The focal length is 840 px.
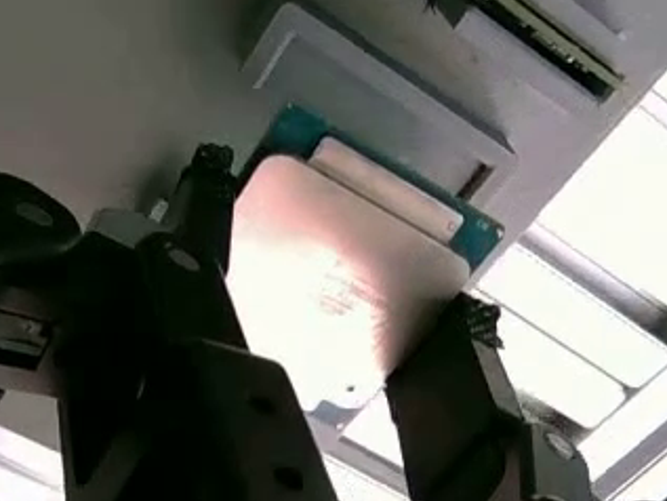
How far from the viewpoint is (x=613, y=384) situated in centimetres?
22.7

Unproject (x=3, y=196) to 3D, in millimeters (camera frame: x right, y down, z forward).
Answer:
(-42, -7, 105)

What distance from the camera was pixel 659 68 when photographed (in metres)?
0.180

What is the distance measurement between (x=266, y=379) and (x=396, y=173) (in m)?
0.060

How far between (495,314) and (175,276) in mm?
67

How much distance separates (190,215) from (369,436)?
125 millimetres

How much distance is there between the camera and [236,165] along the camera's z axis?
18.4 cm

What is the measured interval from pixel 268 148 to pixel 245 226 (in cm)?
1.3

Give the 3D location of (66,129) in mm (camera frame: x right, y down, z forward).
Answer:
(-58, -26, 179)

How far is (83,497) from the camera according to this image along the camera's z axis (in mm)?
95

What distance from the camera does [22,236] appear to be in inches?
3.92

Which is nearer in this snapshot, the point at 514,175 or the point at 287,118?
the point at 287,118

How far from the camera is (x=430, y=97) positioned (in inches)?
6.63

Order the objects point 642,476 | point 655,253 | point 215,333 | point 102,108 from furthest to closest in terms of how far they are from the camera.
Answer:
point 642,476 > point 655,253 > point 102,108 > point 215,333

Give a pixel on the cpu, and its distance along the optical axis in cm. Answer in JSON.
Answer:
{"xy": [333, 278], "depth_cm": 14.4}

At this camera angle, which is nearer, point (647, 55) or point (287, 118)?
point (287, 118)

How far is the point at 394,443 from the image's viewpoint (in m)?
0.234

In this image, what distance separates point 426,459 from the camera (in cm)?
13.7
